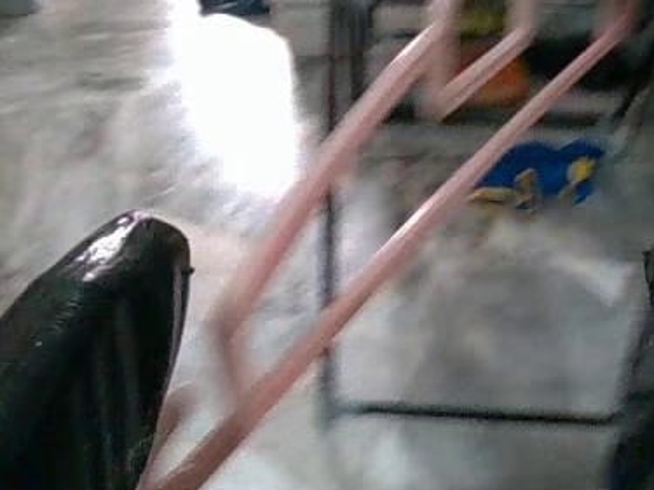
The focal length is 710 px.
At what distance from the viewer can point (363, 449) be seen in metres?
0.937

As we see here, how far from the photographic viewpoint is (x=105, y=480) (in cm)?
7.6

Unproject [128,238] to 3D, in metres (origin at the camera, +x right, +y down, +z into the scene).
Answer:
(-0.024, -0.001, 0.088)

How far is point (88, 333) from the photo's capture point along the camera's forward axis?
0.072 meters

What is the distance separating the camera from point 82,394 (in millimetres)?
71

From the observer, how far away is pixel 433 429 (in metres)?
0.951

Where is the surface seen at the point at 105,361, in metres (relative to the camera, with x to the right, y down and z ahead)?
(-0.023, 0.012, 0.075)

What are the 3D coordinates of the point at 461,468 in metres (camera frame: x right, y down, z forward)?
(0.172, 0.284, 0.910)

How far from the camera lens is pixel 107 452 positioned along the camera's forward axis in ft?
0.250

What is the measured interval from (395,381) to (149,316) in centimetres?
95.5

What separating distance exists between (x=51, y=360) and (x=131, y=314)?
0.046 feet

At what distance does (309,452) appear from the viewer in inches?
36.90

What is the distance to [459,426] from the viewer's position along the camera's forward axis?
3.128 feet

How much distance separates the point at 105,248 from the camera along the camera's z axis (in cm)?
8.4

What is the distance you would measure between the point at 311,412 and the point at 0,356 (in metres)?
0.938
